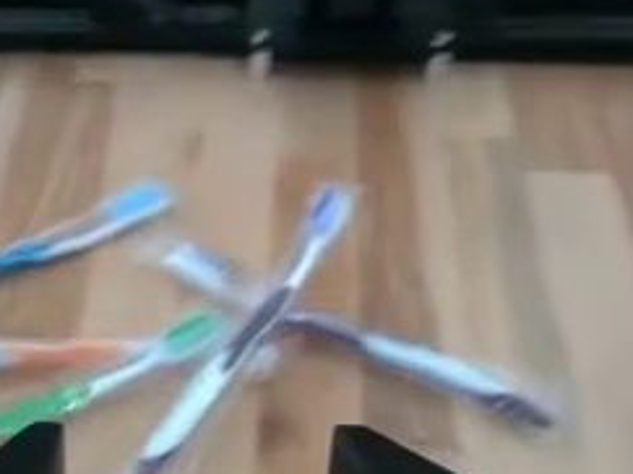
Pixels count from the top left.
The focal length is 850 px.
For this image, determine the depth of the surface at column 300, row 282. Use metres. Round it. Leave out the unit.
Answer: 0.42
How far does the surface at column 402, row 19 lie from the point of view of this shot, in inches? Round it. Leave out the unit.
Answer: 22
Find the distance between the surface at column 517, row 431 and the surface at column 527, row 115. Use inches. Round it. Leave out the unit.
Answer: 9
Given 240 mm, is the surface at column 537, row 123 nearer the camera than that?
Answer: no
